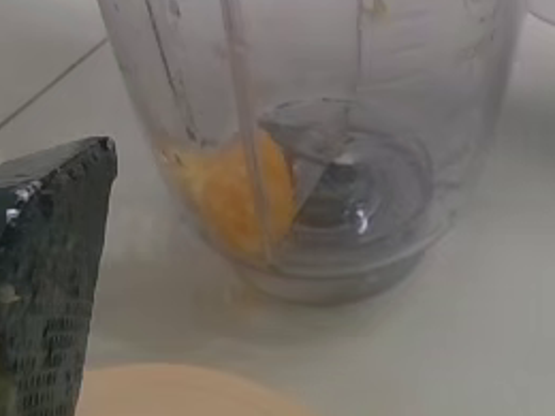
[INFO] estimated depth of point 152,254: 0.29m
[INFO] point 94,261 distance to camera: 0.10m
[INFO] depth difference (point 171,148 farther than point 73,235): 0.13m
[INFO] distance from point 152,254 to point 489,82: 0.13m
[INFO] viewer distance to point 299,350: 0.26m
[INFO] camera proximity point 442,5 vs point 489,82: point 442,5
